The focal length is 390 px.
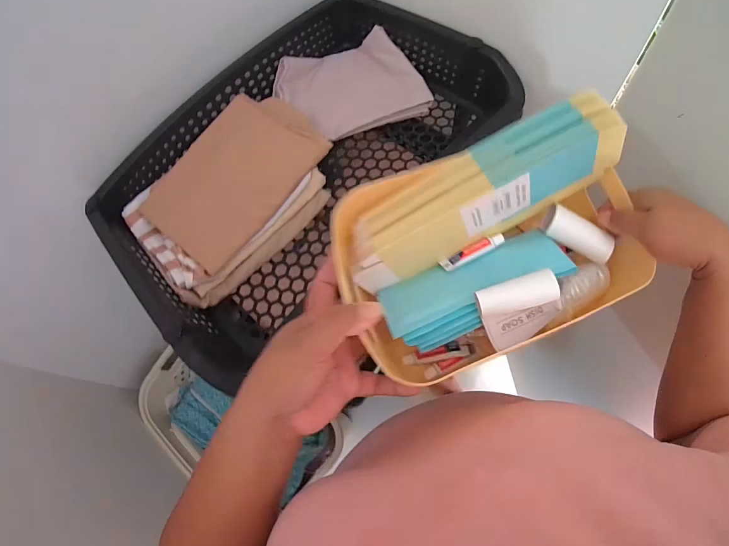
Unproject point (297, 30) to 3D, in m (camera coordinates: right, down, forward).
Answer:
(-0.119, -0.376, 0.518)

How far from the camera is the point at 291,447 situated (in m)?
0.260

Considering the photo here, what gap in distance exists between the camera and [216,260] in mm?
450

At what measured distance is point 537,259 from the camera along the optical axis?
306mm

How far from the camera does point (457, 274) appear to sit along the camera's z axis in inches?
12.34

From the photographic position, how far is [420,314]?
30.1 centimetres

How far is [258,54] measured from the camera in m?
0.502

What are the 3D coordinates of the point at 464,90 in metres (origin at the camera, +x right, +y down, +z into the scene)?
(0.140, -0.274, 0.521)

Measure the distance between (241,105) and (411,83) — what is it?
25.1 cm

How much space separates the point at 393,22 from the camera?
0.512m

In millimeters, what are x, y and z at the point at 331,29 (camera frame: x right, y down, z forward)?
(-71, -413, 570)

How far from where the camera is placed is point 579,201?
320mm

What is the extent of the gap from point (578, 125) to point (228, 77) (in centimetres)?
47.0

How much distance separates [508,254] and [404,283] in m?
0.092

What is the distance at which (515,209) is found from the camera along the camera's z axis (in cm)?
30.0
